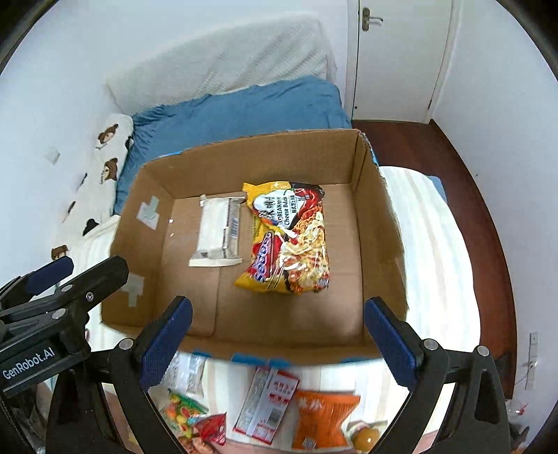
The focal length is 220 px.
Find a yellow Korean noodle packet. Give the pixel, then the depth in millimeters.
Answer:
[289, 238], 255 millimeters

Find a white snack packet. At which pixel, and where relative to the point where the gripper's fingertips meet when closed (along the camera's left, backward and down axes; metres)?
(220, 232), offset (0.078, -0.161, -0.043)

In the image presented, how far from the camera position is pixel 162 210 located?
33.7cm

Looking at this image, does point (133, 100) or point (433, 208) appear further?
point (133, 100)

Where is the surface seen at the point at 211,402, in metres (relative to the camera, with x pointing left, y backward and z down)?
(0.091, -0.228, 0.231)

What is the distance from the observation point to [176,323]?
8.7cm

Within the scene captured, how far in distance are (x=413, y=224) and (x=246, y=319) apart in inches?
10.85

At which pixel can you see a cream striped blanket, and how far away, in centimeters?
(432, 251), 24.9 centimeters

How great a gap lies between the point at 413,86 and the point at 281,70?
1.09 metres

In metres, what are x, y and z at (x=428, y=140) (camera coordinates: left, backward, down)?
(-1.310, -1.369, -0.831)

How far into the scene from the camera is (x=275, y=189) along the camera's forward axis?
0.995ft

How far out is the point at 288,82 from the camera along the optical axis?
1.08m

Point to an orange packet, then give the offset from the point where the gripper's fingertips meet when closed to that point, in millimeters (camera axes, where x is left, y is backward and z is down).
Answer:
[323, 417], offset (-56, -59, 181)

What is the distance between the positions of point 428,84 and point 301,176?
1850mm

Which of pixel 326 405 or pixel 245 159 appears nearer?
pixel 326 405

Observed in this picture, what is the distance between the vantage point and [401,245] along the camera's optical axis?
165 mm

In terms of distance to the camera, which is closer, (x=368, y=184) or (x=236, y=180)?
(x=368, y=184)

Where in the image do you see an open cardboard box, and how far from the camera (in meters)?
(377, 224), 0.218 meters

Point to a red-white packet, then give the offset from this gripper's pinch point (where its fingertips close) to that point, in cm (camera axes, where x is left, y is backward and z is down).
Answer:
(267, 402), offset (1.2, -8.9, 17.5)

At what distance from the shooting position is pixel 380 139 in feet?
4.61

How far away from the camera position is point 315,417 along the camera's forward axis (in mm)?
190

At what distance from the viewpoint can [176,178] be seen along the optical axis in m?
0.32

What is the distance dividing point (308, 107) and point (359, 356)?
3.535 feet
